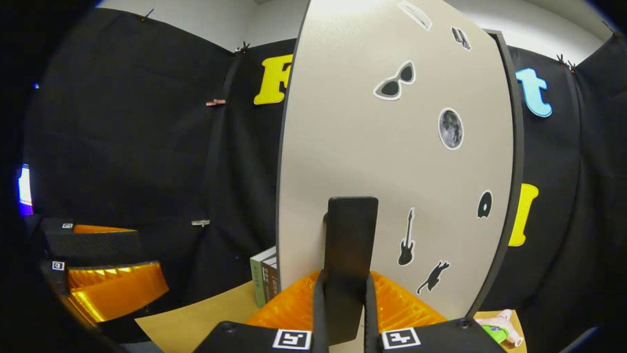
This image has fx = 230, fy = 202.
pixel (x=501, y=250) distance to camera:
0.190 metres
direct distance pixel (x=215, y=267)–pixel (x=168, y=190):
0.450 metres
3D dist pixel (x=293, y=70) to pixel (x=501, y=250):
0.318 metres
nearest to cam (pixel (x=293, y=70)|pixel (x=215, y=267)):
pixel (x=293, y=70)
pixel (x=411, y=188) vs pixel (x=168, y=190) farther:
pixel (x=168, y=190)
